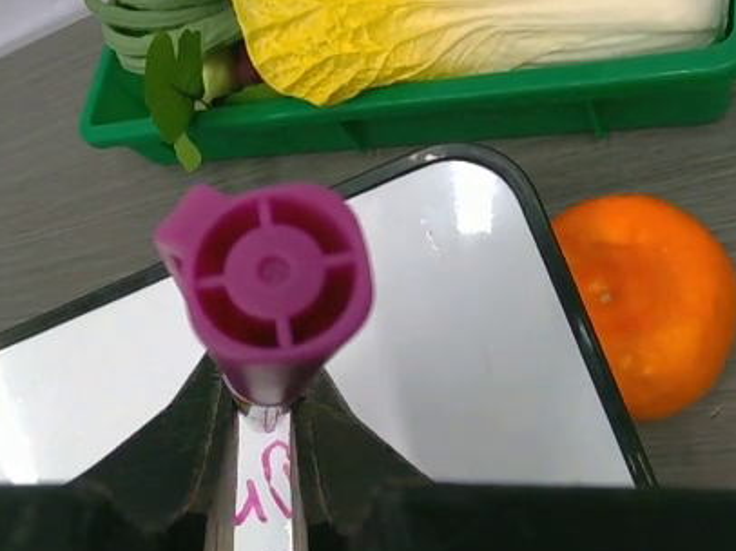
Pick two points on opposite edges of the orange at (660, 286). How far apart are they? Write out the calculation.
Actual size ≈ 7.6 cm
Opposite edges: (623, 196), (704, 394)
Size in pixels = √((704 - 623)² + (394 - 196)²) = 214 px
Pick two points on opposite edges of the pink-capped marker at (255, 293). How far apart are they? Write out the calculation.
Actual size ≈ 1.6 cm
Opposite edges: (196, 330), (360, 230)
Size in pixels = √((360 - 196)² + (330 - 230)²) = 192 px
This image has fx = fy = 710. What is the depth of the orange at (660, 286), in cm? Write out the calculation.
Depth = focal length · actual size / size in pixels = 710 · 7.6 / 214 = 25.2 cm
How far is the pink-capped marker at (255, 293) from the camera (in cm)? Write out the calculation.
Depth = focal length · actual size / size in pixels = 710 · 1.6 / 192 = 5.9 cm
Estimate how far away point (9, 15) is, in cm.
67.6
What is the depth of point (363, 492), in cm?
7.7
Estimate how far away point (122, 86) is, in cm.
46.9
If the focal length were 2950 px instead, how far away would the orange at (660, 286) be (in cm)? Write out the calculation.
Depth = focal length · actual size / size in pixels = 2950 · 7.6 / 214 = 104.8 cm
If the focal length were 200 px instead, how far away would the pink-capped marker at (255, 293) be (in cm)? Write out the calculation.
Depth = focal length · actual size / size in pixels = 200 · 1.6 / 192 = 1.7 cm
